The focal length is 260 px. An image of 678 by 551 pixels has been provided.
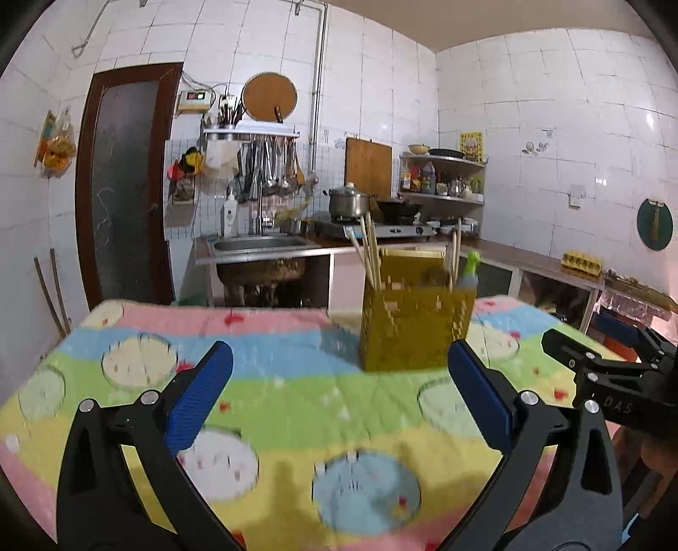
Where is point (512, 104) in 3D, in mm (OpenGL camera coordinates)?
(1430, 1372, -1479)

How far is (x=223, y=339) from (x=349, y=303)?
1.07 metres

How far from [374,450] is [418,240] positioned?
1498 mm

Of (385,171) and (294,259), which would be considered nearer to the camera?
(294,259)

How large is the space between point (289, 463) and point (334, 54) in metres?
2.22

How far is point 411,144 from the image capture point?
1907 mm

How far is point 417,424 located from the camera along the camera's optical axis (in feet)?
0.82

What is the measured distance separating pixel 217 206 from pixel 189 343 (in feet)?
4.12

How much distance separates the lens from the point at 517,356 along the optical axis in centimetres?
35.6

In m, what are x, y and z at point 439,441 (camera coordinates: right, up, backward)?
(0.107, -0.184, -0.222)

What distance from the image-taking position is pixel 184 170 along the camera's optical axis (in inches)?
43.68

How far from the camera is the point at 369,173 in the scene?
6.173 feet

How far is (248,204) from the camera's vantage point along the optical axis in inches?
58.48

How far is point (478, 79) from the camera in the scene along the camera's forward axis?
5.472 feet

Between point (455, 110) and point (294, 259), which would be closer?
point (294, 259)

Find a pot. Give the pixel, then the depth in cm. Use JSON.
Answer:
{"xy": [348, 201], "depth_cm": 143.7}

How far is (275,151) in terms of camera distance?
1.46 metres

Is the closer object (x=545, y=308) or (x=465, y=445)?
(x=465, y=445)
